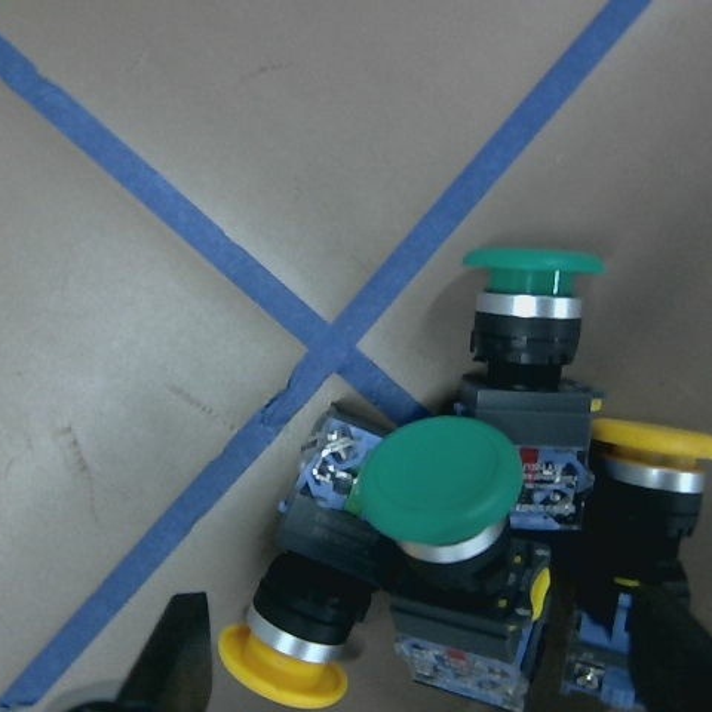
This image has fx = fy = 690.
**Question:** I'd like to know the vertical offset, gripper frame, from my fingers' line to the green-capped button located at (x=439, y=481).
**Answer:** 1.1 inches up

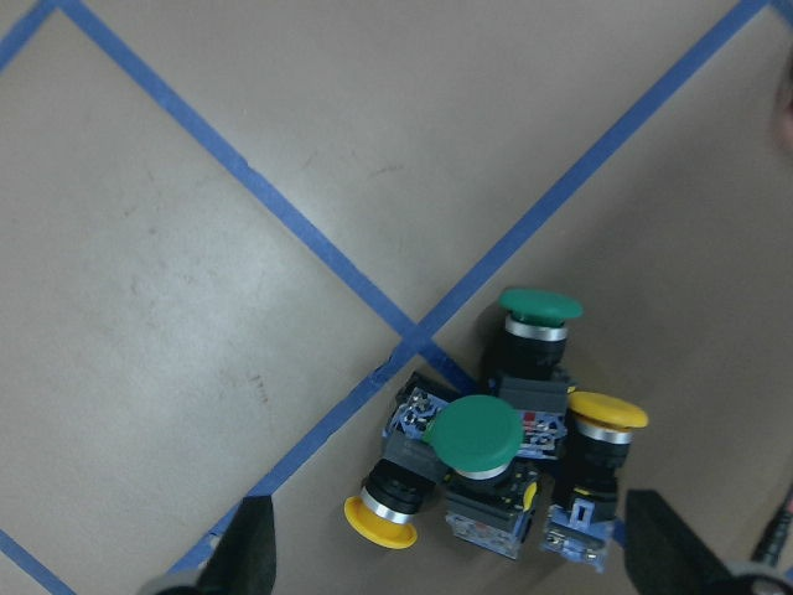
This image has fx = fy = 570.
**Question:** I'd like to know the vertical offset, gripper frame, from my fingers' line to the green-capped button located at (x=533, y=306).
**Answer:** 1.7 inches up

